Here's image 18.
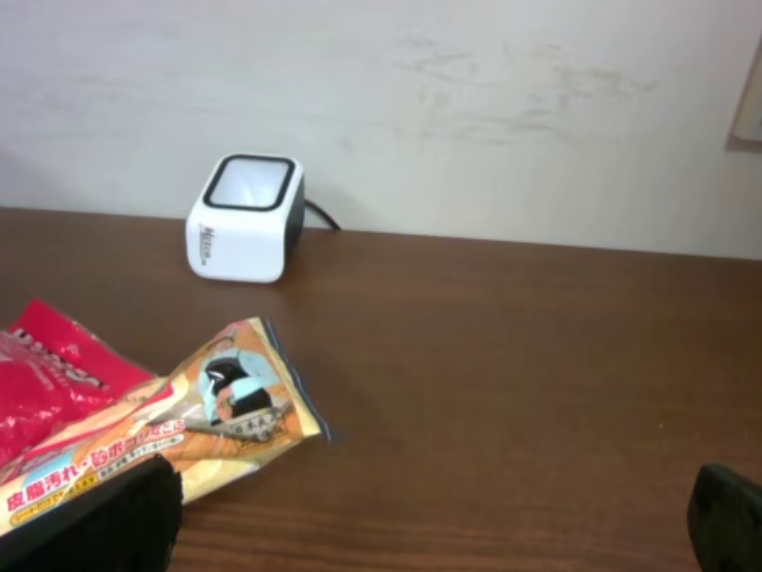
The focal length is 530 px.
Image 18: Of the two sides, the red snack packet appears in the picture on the left.
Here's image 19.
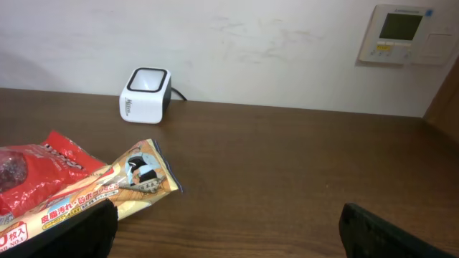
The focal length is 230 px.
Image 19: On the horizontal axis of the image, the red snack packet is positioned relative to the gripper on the left.
